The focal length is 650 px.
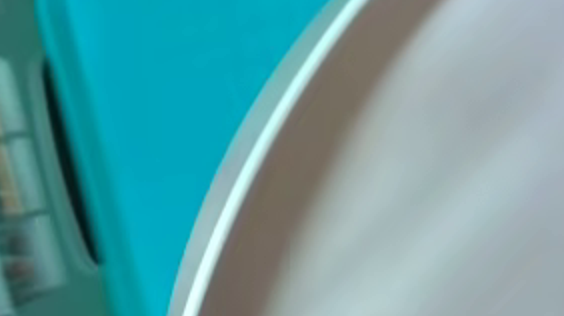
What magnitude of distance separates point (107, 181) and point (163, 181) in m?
0.05

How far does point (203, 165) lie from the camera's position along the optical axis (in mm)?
407

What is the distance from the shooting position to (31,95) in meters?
0.41

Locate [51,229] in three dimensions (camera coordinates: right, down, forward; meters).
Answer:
(-0.151, 0.047, 0.406)

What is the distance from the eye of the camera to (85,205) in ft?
1.44

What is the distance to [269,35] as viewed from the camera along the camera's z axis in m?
0.38

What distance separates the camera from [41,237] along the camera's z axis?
402 mm

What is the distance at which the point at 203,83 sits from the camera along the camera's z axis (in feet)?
1.30

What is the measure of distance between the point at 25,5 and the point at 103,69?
6.8 cm

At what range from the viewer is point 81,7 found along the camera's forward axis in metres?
0.43

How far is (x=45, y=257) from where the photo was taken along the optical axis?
40.3 centimetres

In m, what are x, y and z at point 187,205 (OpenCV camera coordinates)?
(-0.062, 0.030, 0.417)

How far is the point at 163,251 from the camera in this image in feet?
1.42

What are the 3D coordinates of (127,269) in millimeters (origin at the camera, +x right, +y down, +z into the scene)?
(-110, 79, 446)
